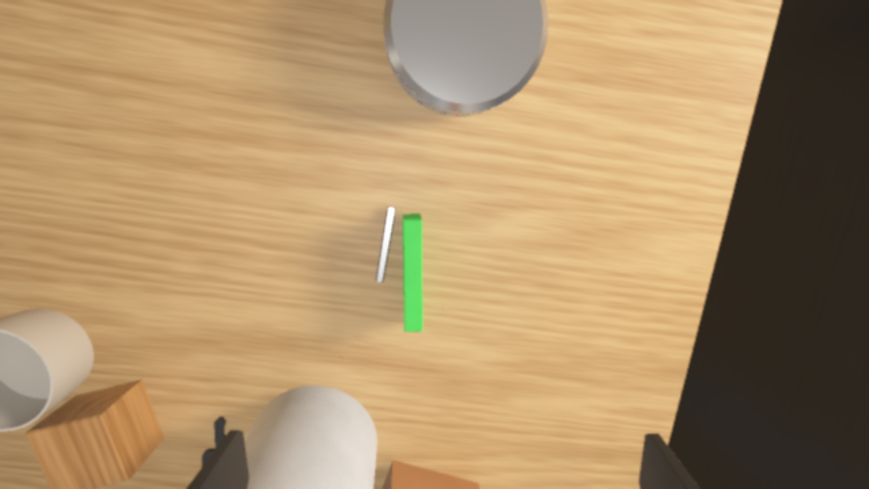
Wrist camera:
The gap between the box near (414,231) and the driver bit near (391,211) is 4 mm.
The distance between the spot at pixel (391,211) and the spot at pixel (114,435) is 198 mm.
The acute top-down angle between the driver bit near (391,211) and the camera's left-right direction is 80°.
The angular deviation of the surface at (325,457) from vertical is 0°.
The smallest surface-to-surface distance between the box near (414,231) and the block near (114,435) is 168 mm.
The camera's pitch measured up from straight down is 11°.
